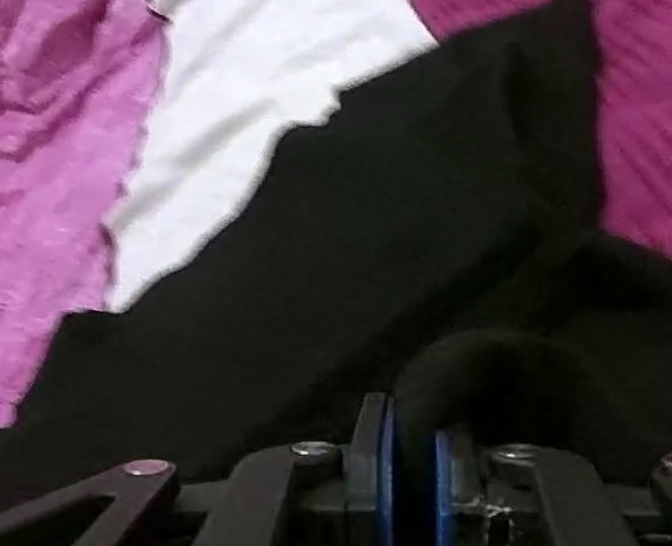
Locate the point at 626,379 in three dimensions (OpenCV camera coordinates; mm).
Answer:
(69, 26, 171)

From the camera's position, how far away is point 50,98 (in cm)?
106.3

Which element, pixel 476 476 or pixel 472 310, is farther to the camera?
pixel 472 310

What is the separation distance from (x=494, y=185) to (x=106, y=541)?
0.578 feet

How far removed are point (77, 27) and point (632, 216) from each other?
1.01m

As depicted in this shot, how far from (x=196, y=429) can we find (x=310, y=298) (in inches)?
2.71

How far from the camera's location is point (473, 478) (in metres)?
0.10

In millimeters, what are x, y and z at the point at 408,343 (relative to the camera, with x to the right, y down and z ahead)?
(22, 21, 226)

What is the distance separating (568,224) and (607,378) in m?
0.05

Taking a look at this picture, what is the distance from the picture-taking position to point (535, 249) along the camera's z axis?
20.8 cm

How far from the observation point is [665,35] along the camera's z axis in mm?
234

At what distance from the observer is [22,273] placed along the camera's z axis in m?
0.77

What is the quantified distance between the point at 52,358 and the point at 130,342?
3.69 inches

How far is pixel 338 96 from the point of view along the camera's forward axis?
397 millimetres

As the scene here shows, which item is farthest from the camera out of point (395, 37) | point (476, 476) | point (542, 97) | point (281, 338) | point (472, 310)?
point (395, 37)

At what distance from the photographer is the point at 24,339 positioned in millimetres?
618

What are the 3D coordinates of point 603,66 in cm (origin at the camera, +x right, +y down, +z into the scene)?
(9.7, -7.5, 25.8)

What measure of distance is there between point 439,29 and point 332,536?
0.34 meters

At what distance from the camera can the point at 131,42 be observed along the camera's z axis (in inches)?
36.96

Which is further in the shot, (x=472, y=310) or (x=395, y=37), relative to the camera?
(x=395, y=37)

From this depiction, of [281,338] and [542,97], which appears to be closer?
[542,97]

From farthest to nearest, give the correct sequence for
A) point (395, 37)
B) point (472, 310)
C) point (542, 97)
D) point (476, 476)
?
point (395, 37), point (542, 97), point (472, 310), point (476, 476)

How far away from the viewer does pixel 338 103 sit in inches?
15.31
